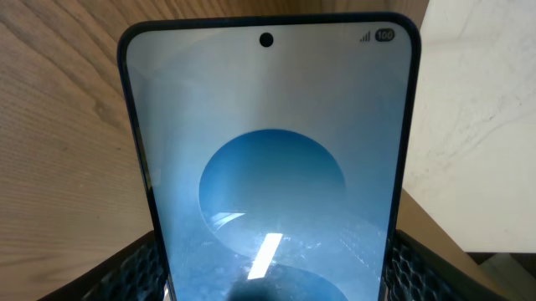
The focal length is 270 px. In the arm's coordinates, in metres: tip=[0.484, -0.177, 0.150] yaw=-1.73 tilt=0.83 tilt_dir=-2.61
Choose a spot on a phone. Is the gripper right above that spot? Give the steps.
Phone: at (270, 97)
Spot straight below the gripper: (267, 246)
Error right in the image ≈ 0.019 m
Error up in the image ≈ 0.042 m
Image right, in the arm's axes = (cos(yaw), sin(yaw)) = (cos(-1.73), sin(-1.73)) = (-0.159, -0.987)
Image up, in the arm's axes = (-sin(yaw), cos(yaw)) = (0.987, -0.159)
Move = error right × image right + error up × image up = 0.019 × (-0.159, -0.987) + 0.042 × (0.987, -0.159) = (0.038, -0.025) m
New position = tip + move = (0.484, -0.177) + (0.038, -0.025) = (0.522, -0.202) m
Length of the move = √(0.038² + (-0.025)²) = 0.045 m
Lined up (within 0.02 m)? 0.045 ≥ 0.02, so no
